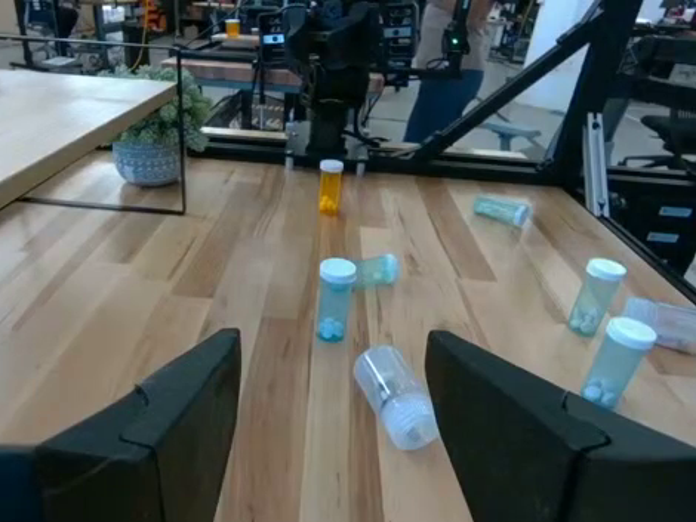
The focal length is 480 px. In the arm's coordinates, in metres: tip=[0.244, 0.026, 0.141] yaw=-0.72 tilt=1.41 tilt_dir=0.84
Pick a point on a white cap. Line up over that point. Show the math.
White cap: pixel (630, 333)
Going straight down, the gripper lands: below the image
Offset right in the image ≈ 0.204 m
Offset up in the image ≈ 0.157 m
Image right, in the arm's axes = (cos(yaw), sin(yaw)) = (cos(-0.72), sin(-0.72)) = (0.752, -0.659)
Image up, in the arm's axes = (-sin(yaw), cos(yaw)) = (0.659, 0.752)
Move = offset right × image right + offset up × image up = 0.204 × (0.752, -0.659) + 0.157 × (0.659, 0.752) = (0.257, -0.016) m
Target = tip + move = (0.244, 0.026) + (0.257, -0.016) = (0.501, 0.010) m
Distance to move = √(0.257² + (-0.016)²) = 0.257 m
Lined up already (within 0.02 m)? 0.257 ≥ 0.02, so no
